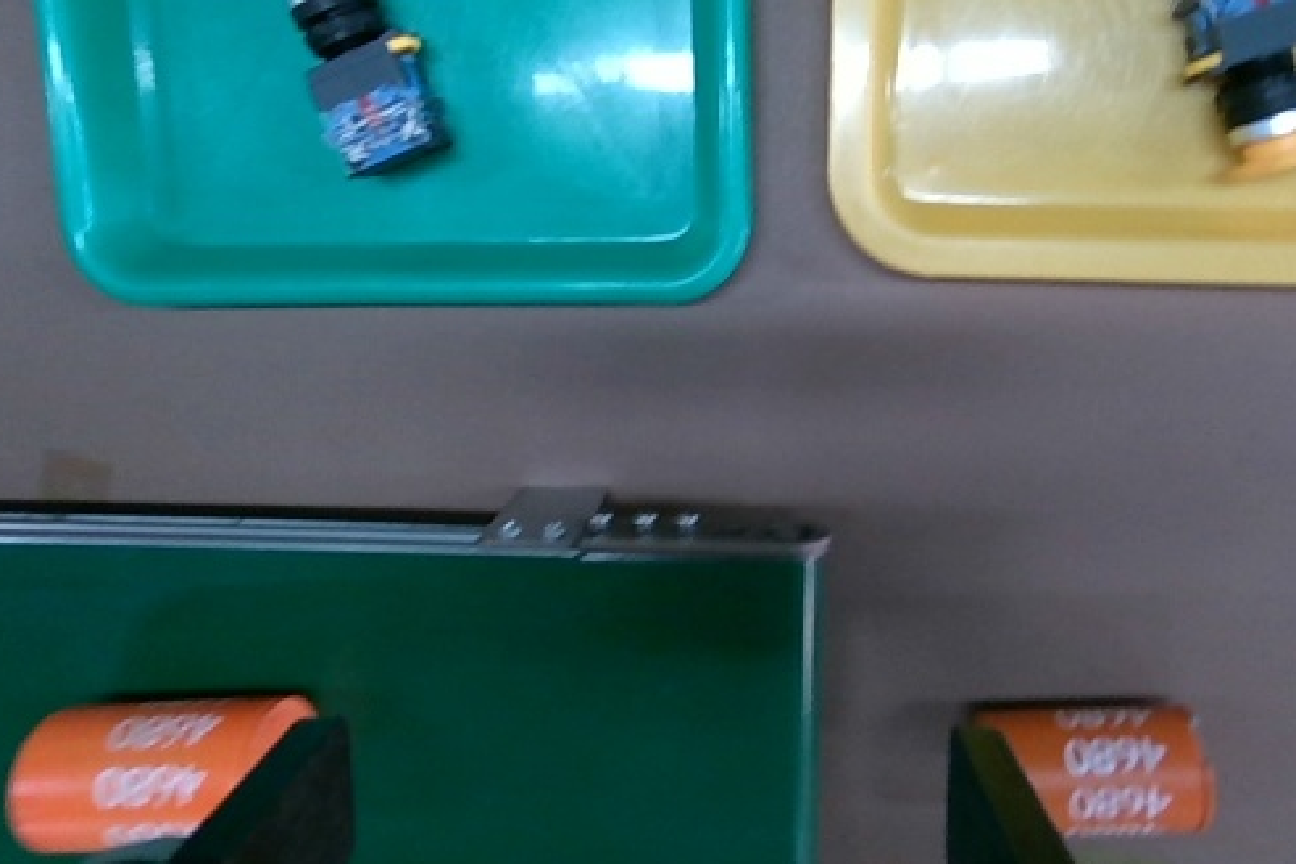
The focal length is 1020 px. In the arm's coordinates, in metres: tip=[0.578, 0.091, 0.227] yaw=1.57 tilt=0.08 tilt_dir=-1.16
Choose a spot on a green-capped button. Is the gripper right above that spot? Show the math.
Green-capped button: pixel (351, 61)
Going straight down, the gripper lands at: (736, 446)
Offset right in the picture ≈ -0.130 m
Offset up in the picture ≈ 0.141 m
Picture right, in the arm's axes = (cos(yaw), sin(yaw)) = (cos(1.57), sin(1.57)) = (0.001, 1.000)
Picture up, in the arm's axes = (-sin(yaw), cos(yaw)) = (-1.000, 0.001)
Move = offset right · picture right + offset up · picture up = -0.130 · (0.001, 1.000) + 0.141 · (-1.000, 0.001) = (-0.141, -0.130) m
New position = tip + move = (0.578, 0.091) + (-0.141, -0.130) = (0.437, -0.039) m
Distance to move = √((-0.141)² + (-0.130)²) = 0.192 m
Lined up (within 0.02 m)? 0.192 ≥ 0.02, so no
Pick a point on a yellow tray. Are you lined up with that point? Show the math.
Yellow tray: pixel (983, 193)
Going straight down, the gripper lands at: (736, 446)
Offset right in the picture ≈ 0.091 m
Offset up in the picture ≈ 0.095 m
Picture right, in the arm's axes = (cos(yaw), sin(yaw)) = (cos(1.57), sin(1.57)) = (0.001, 1.000)
Picture up, in the arm's axes = (-sin(yaw), cos(yaw)) = (-1.000, 0.001)
Move = offset right · picture right + offset up · picture up = 0.091 · (0.001, 1.000) + 0.095 · (-1.000, 0.001) = (-0.095, 0.091) m
New position = tip + move = (0.578, 0.091) + (-0.095, 0.091) = (0.483, 0.182) m
Distance to move = √((-0.095)² + 0.091²) = 0.132 m
Lined up (within 0.02 m)? 0.132 ≥ 0.02, so no
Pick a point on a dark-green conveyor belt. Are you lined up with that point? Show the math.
Dark-green conveyor belt: pixel (538, 773)
Going straight down, the gripper lands at: (736, 446)
Offset right in the picture ≈ -0.065 m
Offset up in the picture ≈ -0.100 m
Picture right, in the arm's axes = (cos(yaw), sin(yaw)) = (cos(1.57), sin(1.57)) = (0.001, 1.000)
Picture up, in the arm's axes = (-sin(yaw), cos(yaw)) = (-1.000, 0.001)
Move = offset right · picture right + offset up · picture up = -0.065 · (0.001, 1.000) + (-0.100) · (-1.000, 0.001) = (0.100, -0.065) m
New position = tip + move = (0.578, 0.091) + (0.100, -0.065) = (0.678, 0.026) m
Distance to move = √(0.100² + (-0.065)²) = 0.119 m
Lined up (within 0.02 m)? 0.119 ≥ 0.02, so no
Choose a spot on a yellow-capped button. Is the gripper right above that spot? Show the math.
Yellow-capped button: pixel (1252, 35)
Going straight down, the gripper lands at: (736, 446)
Offset right in the picture ≈ 0.171 m
Offset up in the picture ≈ 0.144 m
Picture right, in the arm's axes = (cos(yaw), sin(yaw)) = (cos(1.57), sin(1.57)) = (0.001, 1.000)
Picture up, in the arm's axes = (-sin(yaw), cos(yaw)) = (-1.000, 0.001)
Move = offset right · picture right + offset up · picture up = 0.171 · (0.001, 1.000) + 0.144 · (-1.000, 0.001) = (-0.144, 0.171) m
New position = tip + move = (0.578, 0.091) + (-0.144, 0.171) = (0.434, 0.262) m
Distance to move = √((-0.144)² + 0.171²) = 0.224 m
Lined up (within 0.02 m)? 0.224 ≥ 0.02, so no
